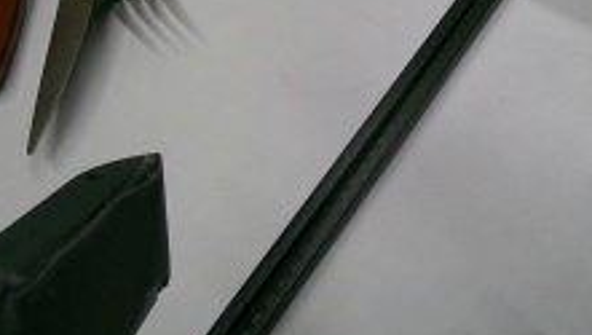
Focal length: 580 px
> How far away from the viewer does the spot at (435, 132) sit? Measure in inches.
Roughly 6 in from the viewpoint.
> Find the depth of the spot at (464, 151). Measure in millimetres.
It's roughly 155 mm from the lens.
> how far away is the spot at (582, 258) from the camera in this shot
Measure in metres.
Around 0.13 m.
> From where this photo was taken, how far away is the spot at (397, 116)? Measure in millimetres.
Its depth is about 165 mm.
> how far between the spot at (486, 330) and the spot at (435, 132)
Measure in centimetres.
About 6 cm apart.
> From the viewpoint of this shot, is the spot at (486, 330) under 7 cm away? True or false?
false
